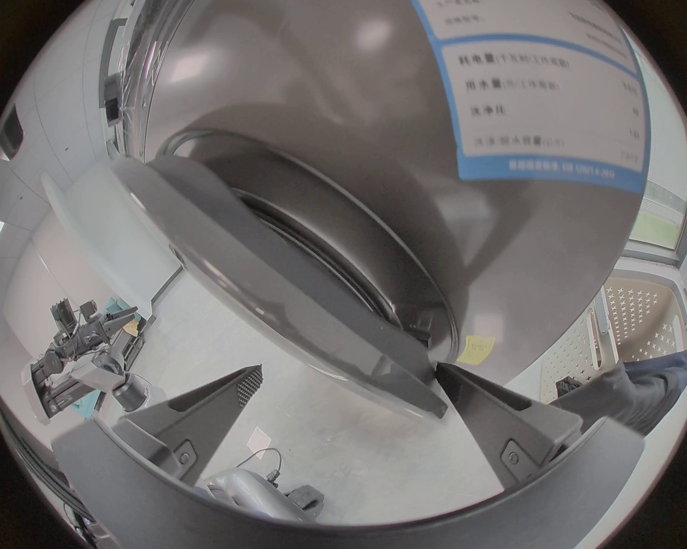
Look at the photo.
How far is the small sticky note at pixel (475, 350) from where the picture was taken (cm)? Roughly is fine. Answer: 11 centimetres.
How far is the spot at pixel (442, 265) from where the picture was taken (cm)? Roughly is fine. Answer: 7 centimetres.
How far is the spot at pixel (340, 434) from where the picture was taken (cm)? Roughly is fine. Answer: 47 centimetres.
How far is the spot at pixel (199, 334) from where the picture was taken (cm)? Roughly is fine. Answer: 115 centimetres.
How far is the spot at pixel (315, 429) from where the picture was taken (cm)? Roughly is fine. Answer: 50 centimetres.
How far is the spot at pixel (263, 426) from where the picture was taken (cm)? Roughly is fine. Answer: 55 centimetres.
